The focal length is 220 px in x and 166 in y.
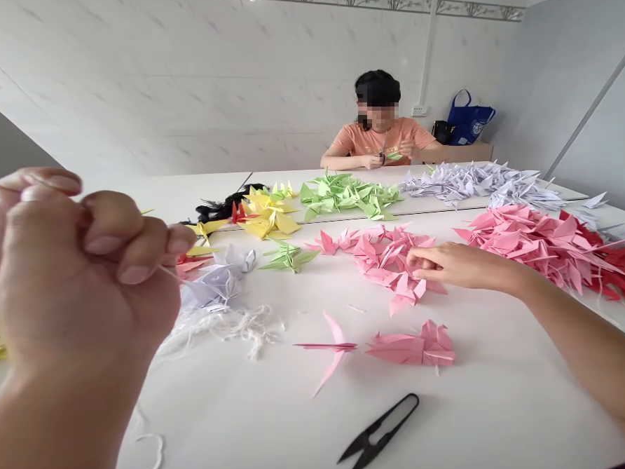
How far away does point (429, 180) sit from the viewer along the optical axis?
71.7cm

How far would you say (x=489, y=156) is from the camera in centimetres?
174.8

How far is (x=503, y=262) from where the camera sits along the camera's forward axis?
0.634 ft

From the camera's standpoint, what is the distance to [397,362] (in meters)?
0.257

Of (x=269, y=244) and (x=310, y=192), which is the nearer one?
(x=269, y=244)

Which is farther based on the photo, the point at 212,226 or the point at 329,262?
the point at 212,226

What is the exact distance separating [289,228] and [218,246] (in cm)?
16.6

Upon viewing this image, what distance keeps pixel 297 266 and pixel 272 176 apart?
0.741m

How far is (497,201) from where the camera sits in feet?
1.867

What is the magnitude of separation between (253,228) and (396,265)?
38.7 cm

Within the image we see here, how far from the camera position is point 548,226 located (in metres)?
0.309

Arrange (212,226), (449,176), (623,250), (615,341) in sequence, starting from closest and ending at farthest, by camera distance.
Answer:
(615,341) → (623,250) → (212,226) → (449,176)

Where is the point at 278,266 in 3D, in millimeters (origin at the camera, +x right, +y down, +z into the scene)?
(-61, 86, 481)

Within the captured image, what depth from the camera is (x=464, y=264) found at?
21.5 cm

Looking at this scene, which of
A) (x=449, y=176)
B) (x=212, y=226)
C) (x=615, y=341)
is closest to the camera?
(x=615, y=341)

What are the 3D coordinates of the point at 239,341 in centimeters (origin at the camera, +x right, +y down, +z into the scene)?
(-9.8, 20.3, 35.7)

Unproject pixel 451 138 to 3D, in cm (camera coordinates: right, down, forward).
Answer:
(114.3, -108.8, 163.6)

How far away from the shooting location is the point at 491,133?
1.683 metres

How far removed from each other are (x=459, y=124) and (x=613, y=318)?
6.811ft

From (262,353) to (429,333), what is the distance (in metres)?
0.231

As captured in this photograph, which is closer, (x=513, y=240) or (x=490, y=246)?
(x=513, y=240)

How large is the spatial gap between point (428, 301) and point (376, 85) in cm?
111.1

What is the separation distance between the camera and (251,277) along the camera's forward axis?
0.489 meters
